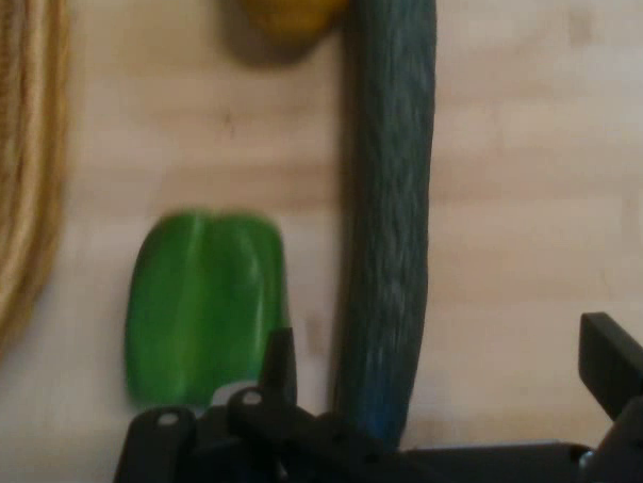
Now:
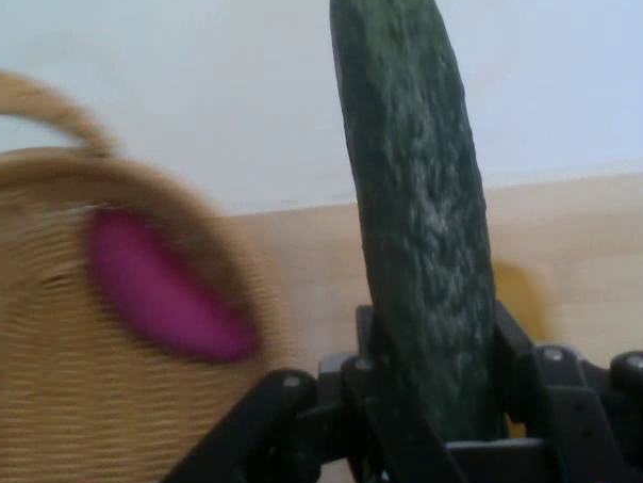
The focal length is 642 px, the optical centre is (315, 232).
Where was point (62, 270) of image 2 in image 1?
out of view
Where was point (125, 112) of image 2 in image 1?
out of view
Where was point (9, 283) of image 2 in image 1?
out of view
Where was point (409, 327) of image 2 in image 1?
moved
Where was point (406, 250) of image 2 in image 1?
moved
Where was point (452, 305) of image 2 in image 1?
moved
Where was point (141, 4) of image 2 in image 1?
out of view
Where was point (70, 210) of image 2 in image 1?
out of view
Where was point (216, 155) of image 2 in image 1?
out of view
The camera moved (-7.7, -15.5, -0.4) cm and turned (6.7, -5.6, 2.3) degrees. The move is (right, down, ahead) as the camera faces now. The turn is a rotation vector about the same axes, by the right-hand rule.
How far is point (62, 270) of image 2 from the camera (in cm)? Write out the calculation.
Match in image 1: out of view, so can't triangulate
Depth ≈ 36.6 cm
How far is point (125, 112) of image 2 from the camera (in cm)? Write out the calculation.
Match in image 1: out of view, so can't triangulate
Depth ≈ 43.6 cm
